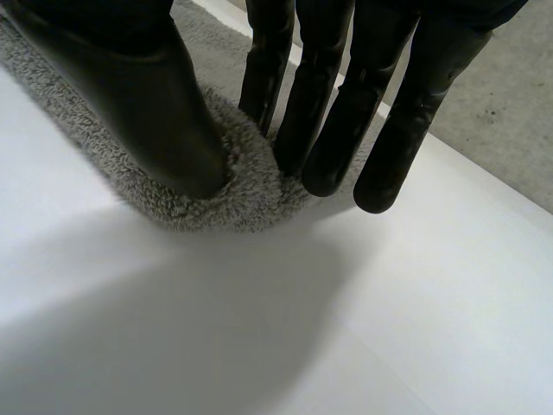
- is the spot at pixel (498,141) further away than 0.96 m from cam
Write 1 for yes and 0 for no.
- 0
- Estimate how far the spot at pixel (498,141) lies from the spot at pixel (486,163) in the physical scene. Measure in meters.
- 0.040 m.
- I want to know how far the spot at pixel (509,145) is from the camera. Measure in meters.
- 0.535 m.
